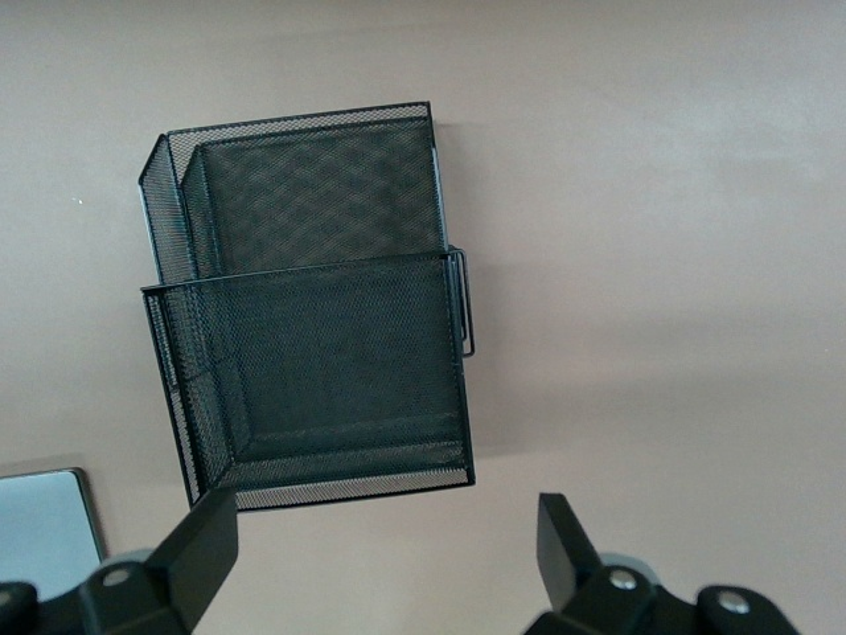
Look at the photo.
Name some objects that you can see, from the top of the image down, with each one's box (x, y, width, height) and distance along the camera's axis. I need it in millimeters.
black mesh drawer organizer: [139, 103, 336, 406]; 437 mm
smartphone: [0, 468, 104, 133]; 596 mm

